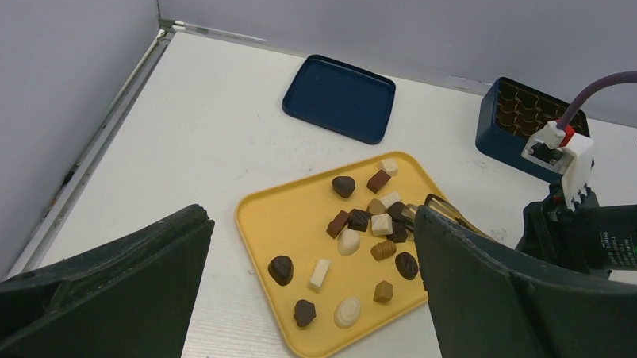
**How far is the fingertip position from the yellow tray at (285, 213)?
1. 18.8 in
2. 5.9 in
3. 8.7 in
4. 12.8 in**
4

